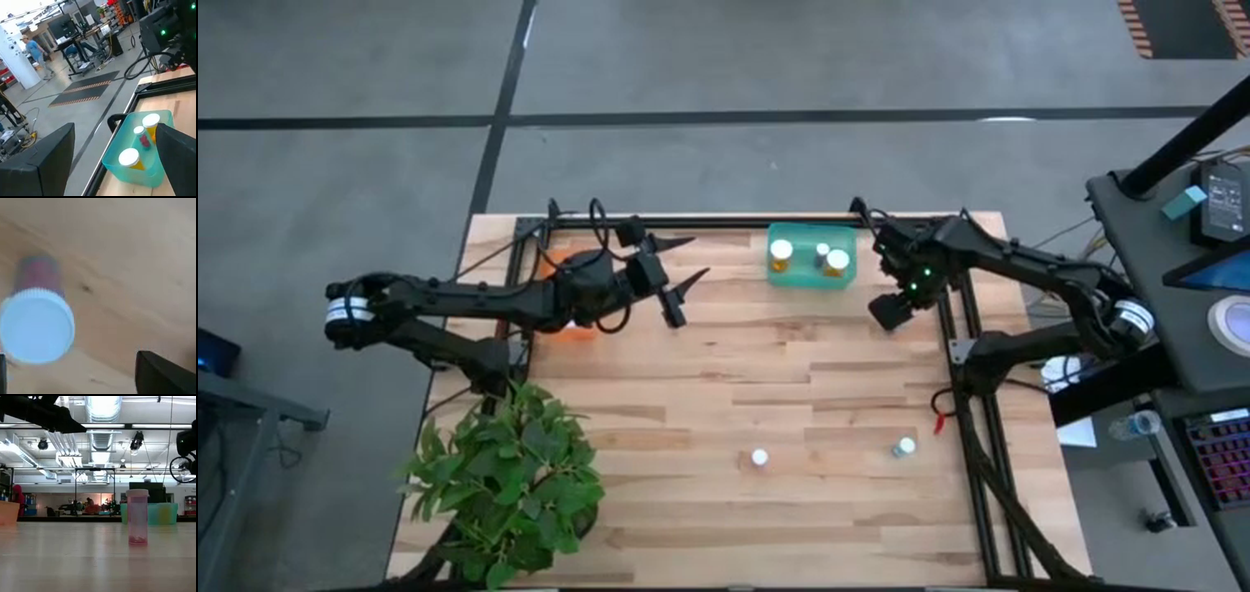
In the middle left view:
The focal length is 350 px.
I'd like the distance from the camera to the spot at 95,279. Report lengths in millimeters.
The spot at 95,279 sits about 181mm away.

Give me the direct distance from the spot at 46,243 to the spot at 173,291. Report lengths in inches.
Estimated: 3in.

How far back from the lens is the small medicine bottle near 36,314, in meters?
Close to 0.12m.

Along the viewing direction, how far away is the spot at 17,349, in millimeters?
The depth is 122mm.

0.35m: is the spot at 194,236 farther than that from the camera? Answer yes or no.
No

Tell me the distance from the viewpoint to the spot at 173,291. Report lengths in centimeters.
19cm from the camera.

